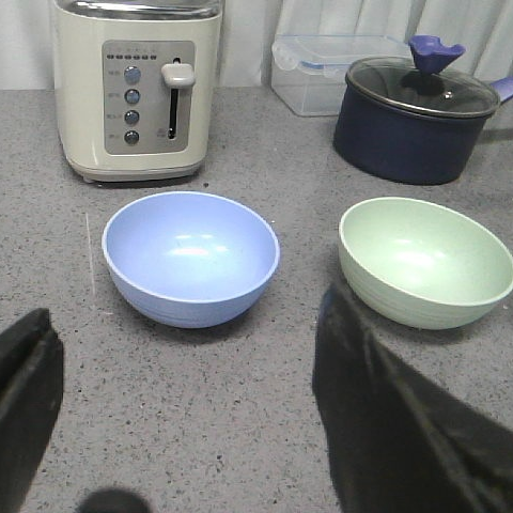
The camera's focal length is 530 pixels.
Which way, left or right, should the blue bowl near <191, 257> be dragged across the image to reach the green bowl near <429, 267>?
right

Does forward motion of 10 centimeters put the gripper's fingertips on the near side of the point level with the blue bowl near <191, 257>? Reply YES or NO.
YES.

